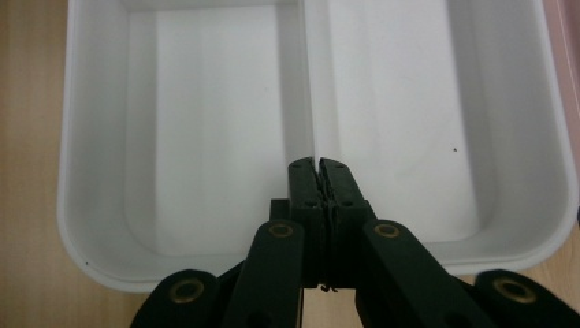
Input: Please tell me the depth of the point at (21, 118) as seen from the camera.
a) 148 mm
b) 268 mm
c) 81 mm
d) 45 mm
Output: b) 268 mm
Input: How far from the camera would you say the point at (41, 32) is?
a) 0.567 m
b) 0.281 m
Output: b) 0.281 m
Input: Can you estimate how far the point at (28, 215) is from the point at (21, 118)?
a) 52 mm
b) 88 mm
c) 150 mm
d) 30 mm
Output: b) 88 mm
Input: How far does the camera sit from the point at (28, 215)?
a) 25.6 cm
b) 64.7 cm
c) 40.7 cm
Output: a) 25.6 cm
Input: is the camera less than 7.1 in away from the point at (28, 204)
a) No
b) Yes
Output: a) No
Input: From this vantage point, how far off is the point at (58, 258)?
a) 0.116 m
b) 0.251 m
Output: b) 0.251 m
